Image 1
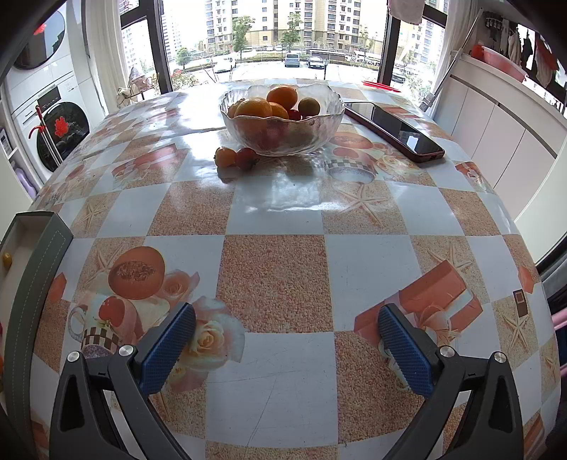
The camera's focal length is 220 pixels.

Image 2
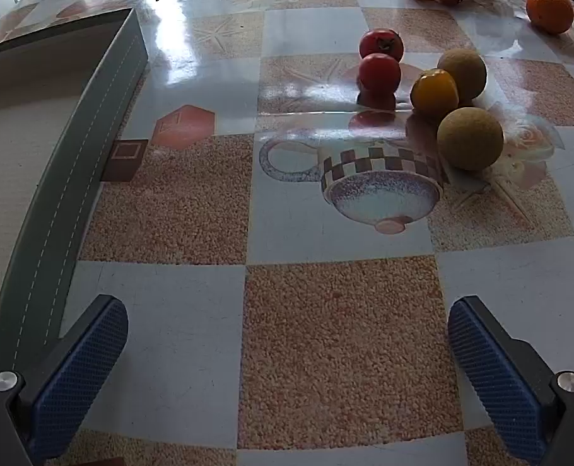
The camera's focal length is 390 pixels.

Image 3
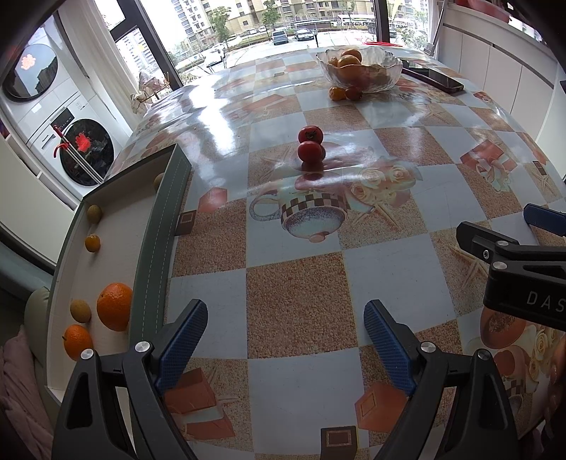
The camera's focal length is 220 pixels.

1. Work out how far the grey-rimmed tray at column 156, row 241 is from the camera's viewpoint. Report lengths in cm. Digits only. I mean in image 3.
15.0
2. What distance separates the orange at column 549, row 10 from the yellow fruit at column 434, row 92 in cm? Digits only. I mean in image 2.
16.3
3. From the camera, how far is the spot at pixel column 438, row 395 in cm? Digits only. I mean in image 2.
10.4
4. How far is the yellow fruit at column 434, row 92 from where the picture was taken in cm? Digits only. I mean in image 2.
15.3
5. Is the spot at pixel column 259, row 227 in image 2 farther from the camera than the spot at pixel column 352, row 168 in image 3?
no
